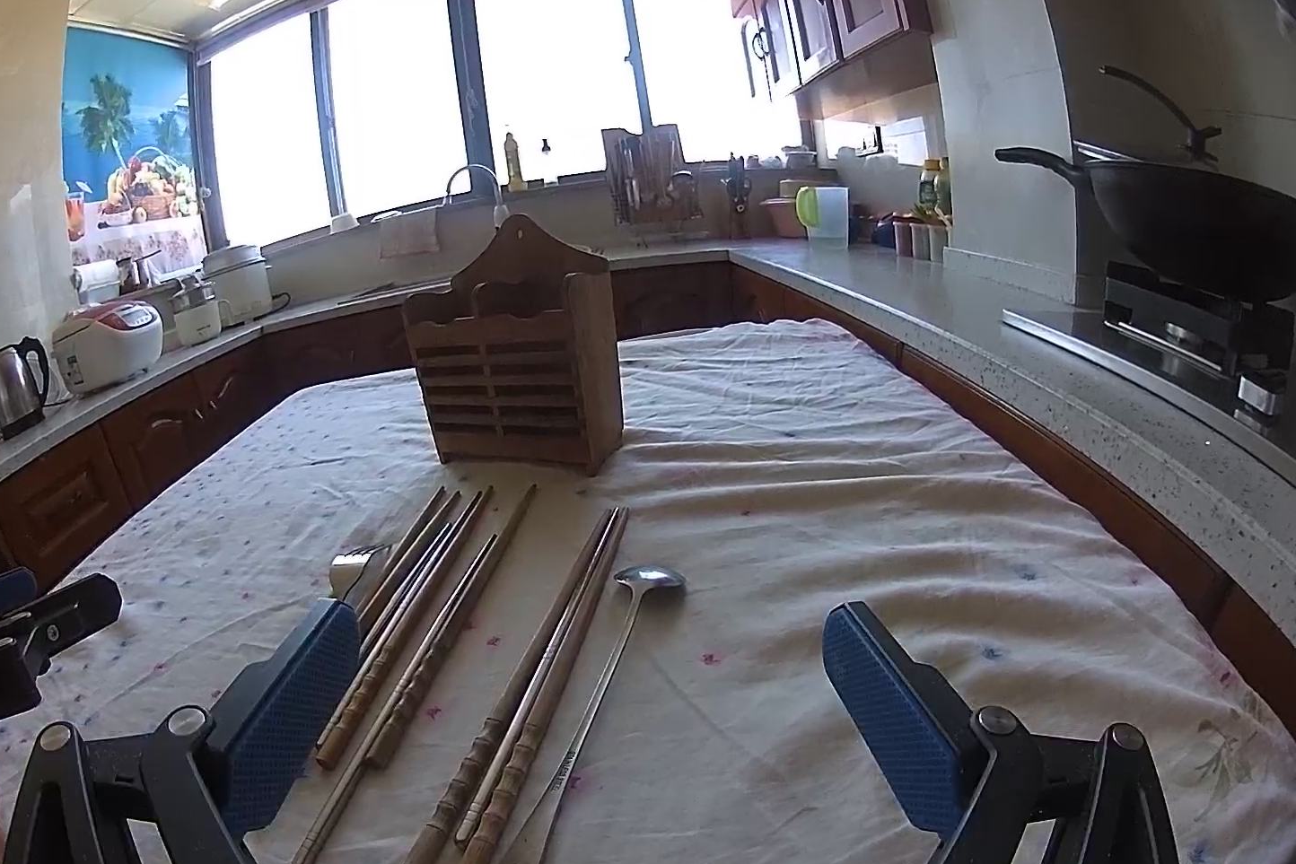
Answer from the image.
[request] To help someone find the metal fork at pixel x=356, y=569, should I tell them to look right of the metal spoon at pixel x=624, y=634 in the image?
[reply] no
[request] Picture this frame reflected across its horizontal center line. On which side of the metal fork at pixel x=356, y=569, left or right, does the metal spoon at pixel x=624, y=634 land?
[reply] right
